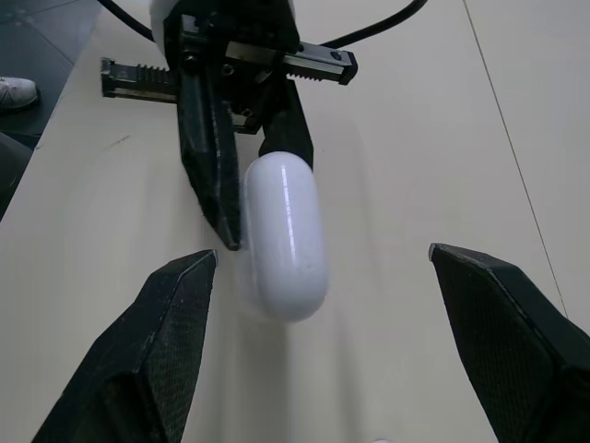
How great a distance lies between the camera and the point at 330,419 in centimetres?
19.3

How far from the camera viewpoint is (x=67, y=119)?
22.1cm

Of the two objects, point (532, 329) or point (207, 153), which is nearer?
point (532, 329)

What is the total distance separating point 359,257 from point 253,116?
121 mm

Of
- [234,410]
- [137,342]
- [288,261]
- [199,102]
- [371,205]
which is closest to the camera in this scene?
[137,342]

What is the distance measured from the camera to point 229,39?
13.5cm

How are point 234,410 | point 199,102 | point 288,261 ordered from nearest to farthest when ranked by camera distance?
point 288,261 < point 199,102 < point 234,410

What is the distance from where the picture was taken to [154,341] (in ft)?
0.202

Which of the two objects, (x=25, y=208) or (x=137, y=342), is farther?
(x=25, y=208)

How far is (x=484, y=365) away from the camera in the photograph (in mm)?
75

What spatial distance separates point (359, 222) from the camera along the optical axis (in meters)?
0.256

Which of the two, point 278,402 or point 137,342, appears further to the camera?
point 278,402

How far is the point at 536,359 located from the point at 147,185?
0.685 feet

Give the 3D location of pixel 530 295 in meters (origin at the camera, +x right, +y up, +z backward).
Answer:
(0.045, -0.014, -0.068)

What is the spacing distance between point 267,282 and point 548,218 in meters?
0.328

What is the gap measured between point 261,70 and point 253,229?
0.080m

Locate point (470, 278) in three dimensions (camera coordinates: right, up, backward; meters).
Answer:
(0.039, -0.013, -0.081)

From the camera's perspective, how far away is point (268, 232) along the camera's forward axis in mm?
105

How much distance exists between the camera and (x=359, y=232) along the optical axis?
0.830ft

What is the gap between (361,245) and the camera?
0.812 ft

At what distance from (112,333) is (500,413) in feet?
0.247

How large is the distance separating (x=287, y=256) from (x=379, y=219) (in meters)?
0.176

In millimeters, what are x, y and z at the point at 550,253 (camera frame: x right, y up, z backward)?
(218, -26, -306)
